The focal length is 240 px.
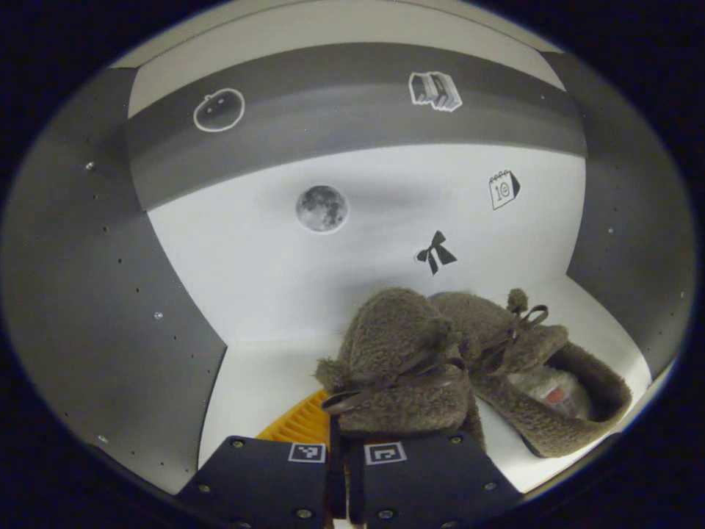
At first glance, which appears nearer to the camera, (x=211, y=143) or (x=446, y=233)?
(x=211, y=143)

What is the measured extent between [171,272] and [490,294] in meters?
0.37

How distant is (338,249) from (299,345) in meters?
0.14

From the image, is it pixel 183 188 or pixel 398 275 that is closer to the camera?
pixel 183 188

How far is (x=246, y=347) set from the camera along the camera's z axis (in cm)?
25.5

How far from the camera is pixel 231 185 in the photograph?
162mm

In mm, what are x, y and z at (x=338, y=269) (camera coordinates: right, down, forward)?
(-13, 5, 215)

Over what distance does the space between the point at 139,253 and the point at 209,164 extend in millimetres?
111

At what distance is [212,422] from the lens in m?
0.16

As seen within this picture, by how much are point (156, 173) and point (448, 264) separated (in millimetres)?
300

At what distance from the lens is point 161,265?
0.17m

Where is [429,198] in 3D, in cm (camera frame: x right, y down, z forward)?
(6.7, -6.5, 18.7)

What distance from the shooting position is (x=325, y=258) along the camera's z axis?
0.683 ft

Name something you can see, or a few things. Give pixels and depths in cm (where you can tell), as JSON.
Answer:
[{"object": "white shelf", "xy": [259, 375], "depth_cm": 21.9}, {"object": "shoe cabinet", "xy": [90, 294]}]

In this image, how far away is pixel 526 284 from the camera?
25.9 centimetres

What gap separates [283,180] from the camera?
16.7cm

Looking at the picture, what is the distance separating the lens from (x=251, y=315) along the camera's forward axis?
0.768 ft
